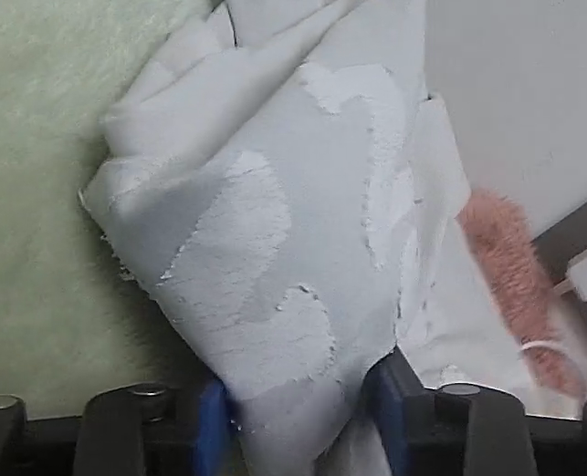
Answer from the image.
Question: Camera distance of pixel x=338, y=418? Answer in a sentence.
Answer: It's 13.7cm away.

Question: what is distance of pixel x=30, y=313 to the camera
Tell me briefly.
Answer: About 13.2cm from the camera.

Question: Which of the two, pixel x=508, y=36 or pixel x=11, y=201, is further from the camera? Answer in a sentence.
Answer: The more distant is pixel x=508, y=36.

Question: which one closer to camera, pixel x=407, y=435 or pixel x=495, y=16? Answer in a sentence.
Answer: Pixel x=407, y=435 is closer.

